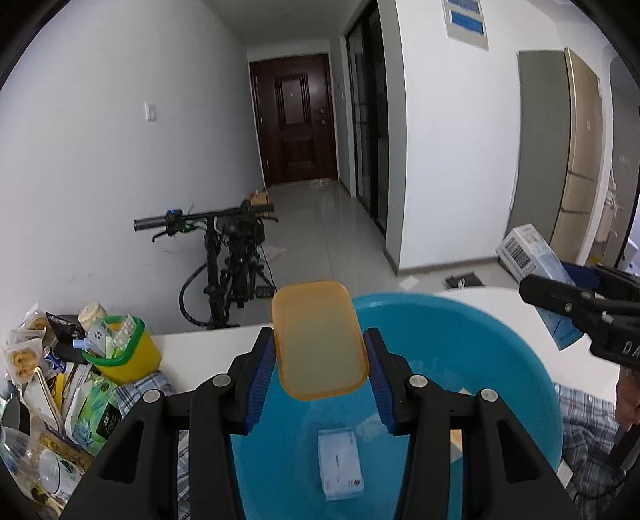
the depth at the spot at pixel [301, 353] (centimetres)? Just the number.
10.9
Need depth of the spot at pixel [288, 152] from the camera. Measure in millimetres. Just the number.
3626
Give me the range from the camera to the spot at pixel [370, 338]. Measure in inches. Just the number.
4.3
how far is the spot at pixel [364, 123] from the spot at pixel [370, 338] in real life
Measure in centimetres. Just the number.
260.5
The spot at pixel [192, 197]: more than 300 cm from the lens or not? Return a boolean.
False
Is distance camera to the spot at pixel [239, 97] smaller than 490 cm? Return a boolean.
True
